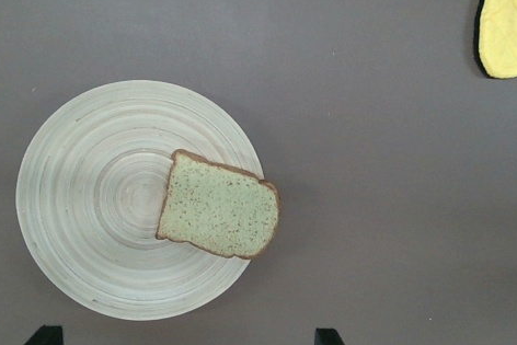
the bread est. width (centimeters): 14.0
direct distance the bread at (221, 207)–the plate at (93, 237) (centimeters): 17.0
